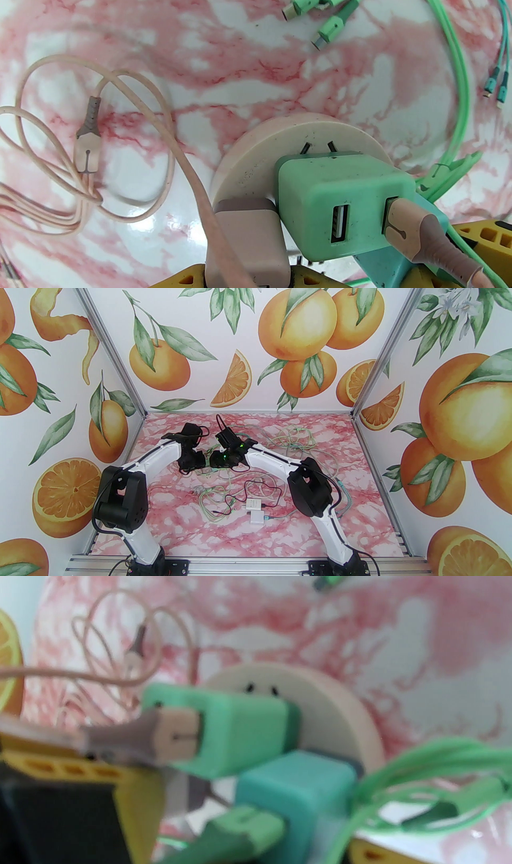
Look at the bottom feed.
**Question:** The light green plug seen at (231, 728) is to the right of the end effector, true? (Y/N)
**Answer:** N.

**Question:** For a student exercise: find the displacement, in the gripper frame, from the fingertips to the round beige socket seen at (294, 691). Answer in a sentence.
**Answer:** That's 0.2 cm left, 2.1 cm up and 6.1 cm forward.

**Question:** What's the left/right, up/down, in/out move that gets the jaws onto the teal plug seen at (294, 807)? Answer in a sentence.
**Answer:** Head 0.2 cm left, 1.6 cm up and 0.6 cm forward.

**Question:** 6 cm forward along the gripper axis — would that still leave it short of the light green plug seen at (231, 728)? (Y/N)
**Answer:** N.

